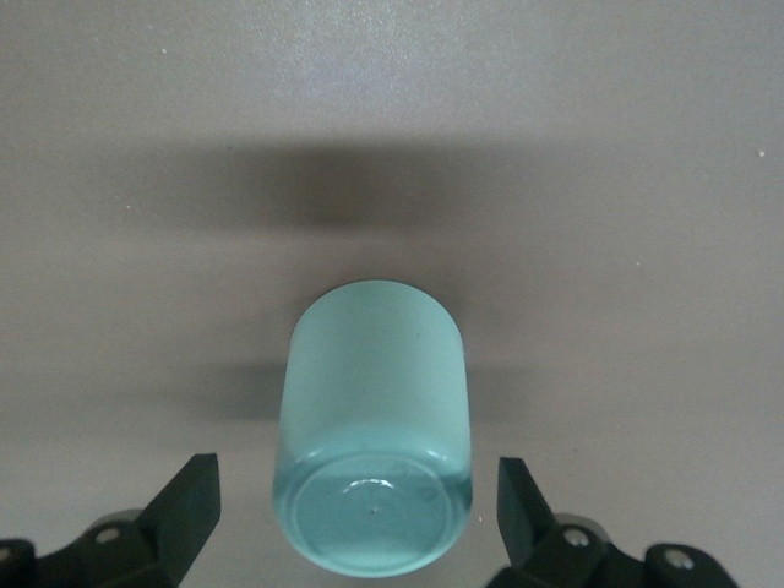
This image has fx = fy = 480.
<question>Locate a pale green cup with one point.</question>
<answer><373, 447></answer>
